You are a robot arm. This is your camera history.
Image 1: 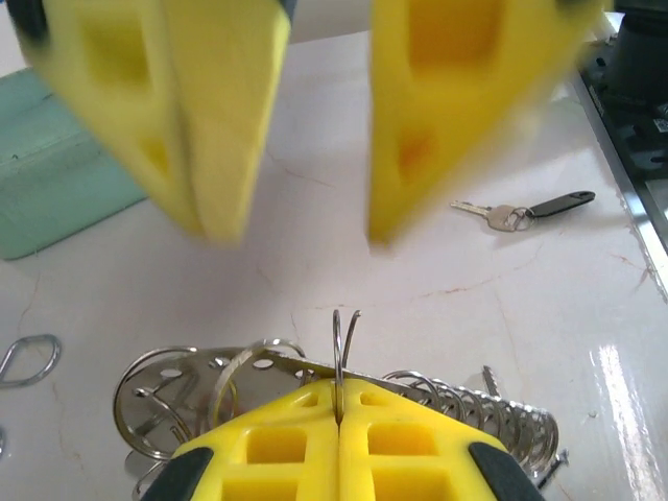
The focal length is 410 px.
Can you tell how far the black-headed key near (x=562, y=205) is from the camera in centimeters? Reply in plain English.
Its depth is about 28.8cm.
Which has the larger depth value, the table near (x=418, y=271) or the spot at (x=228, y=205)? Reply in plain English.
The table near (x=418, y=271) sits farther back.
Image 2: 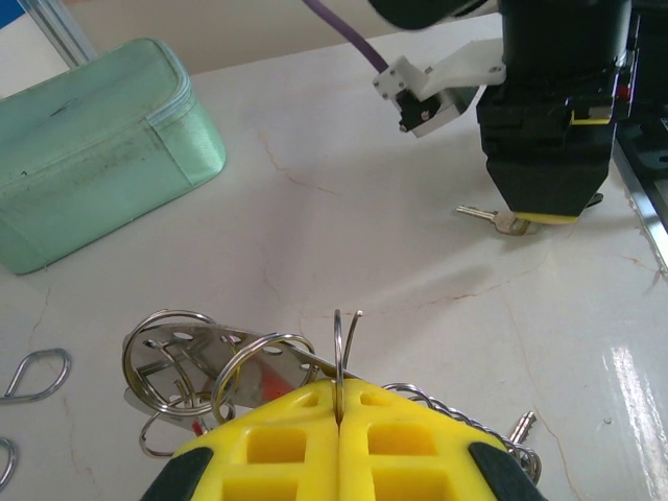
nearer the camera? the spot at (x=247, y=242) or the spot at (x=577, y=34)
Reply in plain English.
Closer: the spot at (x=577, y=34)
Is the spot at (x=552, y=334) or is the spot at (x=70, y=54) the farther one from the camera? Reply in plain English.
Looks like the spot at (x=70, y=54).
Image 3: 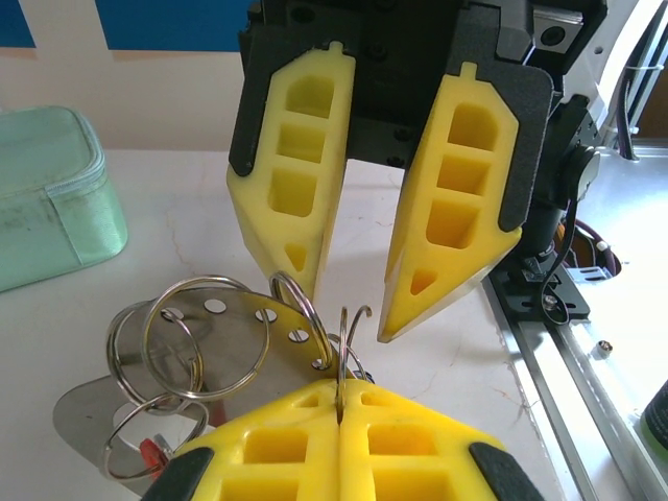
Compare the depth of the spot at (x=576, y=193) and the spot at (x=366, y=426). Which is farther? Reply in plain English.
Looks like the spot at (x=576, y=193).
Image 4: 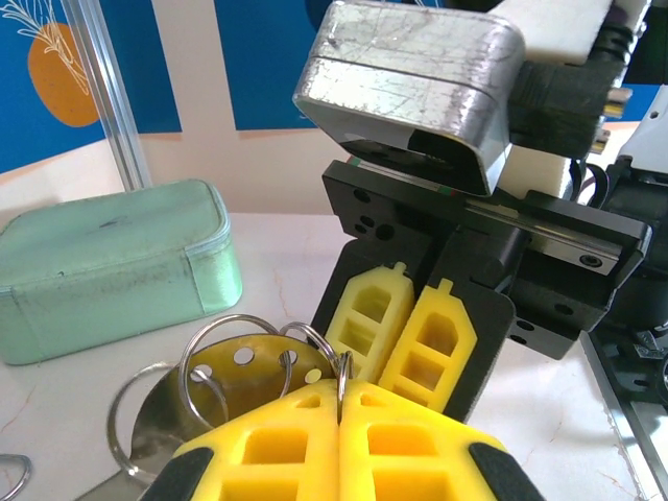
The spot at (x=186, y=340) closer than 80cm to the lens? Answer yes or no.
yes
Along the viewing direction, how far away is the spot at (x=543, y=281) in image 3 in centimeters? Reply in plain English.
Maybe 35.0cm.
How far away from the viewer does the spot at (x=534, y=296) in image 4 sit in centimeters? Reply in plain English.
Maybe 13.9cm.
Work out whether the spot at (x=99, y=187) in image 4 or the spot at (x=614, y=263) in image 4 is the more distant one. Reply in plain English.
It's the spot at (x=99, y=187) in image 4.
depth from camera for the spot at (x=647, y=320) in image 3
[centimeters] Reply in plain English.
Somewhere near 34.2cm.
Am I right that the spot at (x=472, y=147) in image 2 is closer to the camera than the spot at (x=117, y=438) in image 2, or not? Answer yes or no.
no
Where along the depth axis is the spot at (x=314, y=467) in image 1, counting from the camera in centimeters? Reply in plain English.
It's roughly 6.0cm from the lens.
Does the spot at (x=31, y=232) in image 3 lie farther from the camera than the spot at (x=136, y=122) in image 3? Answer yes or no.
no
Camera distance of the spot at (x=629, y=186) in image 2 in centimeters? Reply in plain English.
The spot at (x=629, y=186) in image 2 sits about 29.0cm away.
